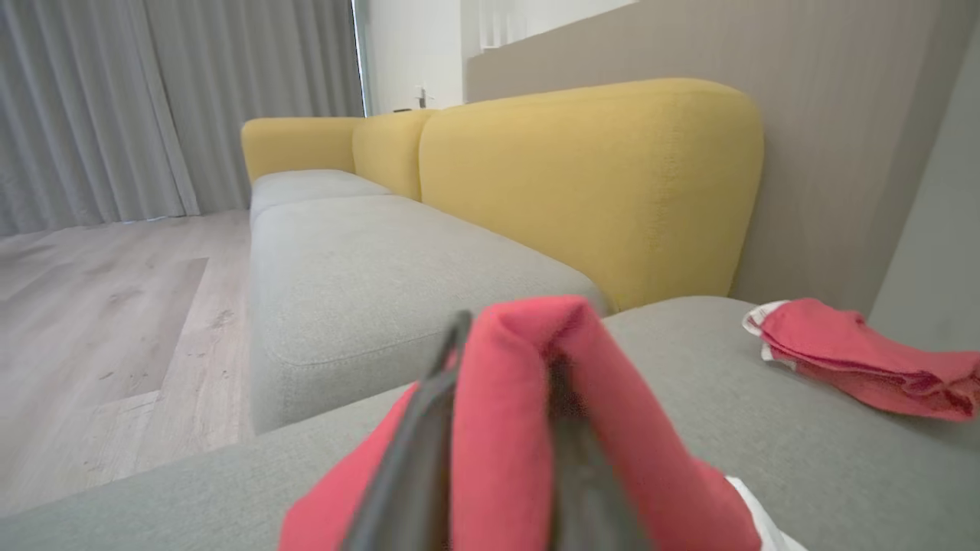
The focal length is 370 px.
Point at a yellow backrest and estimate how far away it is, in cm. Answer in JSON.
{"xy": [603, 173], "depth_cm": 67.0}
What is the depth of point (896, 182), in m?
0.570
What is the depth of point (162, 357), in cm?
101.9
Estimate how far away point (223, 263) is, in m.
1.733
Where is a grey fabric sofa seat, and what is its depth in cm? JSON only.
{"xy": [862, 475], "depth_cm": 22.8}
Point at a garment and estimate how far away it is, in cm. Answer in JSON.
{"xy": [845, 349], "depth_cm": 30.2}
